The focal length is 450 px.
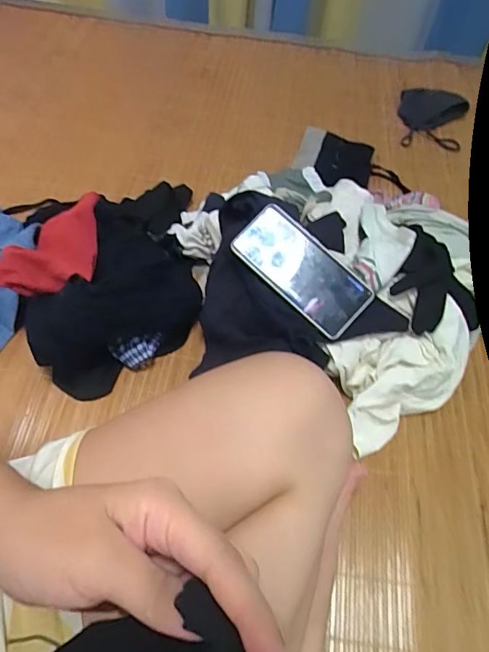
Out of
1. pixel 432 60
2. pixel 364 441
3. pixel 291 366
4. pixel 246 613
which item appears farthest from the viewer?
pixel 432 60

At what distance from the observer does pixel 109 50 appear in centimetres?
91.1

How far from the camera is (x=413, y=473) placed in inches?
19.23

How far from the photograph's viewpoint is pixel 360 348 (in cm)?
51.5

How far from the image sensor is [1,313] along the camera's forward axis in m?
0.561

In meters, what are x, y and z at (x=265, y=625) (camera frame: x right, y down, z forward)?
(0.007, 0.102, 0.155)

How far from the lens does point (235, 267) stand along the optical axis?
1.764 feet

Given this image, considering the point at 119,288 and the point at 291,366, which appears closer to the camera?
the point at 291,366

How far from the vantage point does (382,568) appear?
1.454ft

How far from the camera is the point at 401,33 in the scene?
54.64 inches

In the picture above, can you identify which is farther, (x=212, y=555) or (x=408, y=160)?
(x=408, y=160)

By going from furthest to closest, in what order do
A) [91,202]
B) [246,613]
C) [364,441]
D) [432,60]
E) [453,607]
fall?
[432,60]
[91,202]
[364,441]
[453,607]
[246,613]

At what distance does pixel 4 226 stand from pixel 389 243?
478 millimetres

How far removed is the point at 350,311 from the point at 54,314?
1.047 ft

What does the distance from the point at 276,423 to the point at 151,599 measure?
16.5 cm

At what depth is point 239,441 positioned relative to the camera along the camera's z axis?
32.1cm

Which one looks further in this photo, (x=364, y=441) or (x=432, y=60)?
(x=432, y=60)

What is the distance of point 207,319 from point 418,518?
0.317 metres

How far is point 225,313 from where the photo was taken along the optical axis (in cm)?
53.8

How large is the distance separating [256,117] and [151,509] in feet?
2.695

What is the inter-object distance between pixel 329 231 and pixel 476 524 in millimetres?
365

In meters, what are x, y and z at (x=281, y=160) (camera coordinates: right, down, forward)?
(0.065, -0.289, 0.796)

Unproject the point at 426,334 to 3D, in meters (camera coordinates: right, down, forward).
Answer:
(0.207, 0.009, 0.518)
